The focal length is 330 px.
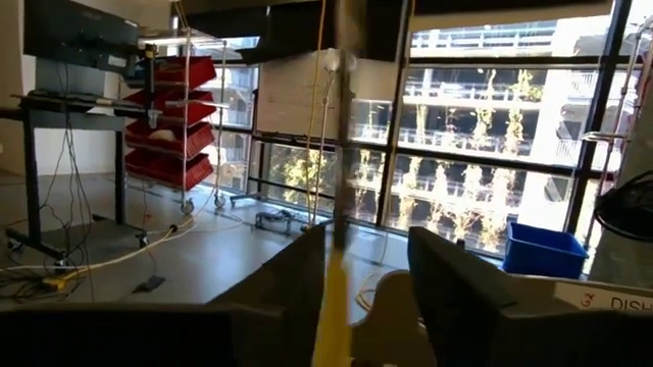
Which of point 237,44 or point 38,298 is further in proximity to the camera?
point 237,44

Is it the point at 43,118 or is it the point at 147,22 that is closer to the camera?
the point at 43,118

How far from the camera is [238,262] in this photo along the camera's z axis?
7.466 ft

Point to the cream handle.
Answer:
(329, 305)

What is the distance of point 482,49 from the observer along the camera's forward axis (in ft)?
8.938

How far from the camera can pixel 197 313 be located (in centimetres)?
3.6

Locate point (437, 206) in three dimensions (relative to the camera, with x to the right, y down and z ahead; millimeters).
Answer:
(976, 180, 2995)

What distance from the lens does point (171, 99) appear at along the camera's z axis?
2.888m

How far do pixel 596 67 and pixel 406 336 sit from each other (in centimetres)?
310.5

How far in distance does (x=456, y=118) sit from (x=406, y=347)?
2.958m

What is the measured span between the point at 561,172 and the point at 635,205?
8.258ft

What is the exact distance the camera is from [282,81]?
10.826 feet

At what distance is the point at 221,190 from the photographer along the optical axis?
3.744 metres

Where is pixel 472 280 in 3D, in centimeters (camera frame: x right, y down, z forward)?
(2.9, 1.9, 6.7)

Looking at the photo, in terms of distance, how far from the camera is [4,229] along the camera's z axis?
204.4 cm

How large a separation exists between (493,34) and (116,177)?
121.88 inches

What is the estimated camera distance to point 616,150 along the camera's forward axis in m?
2.199
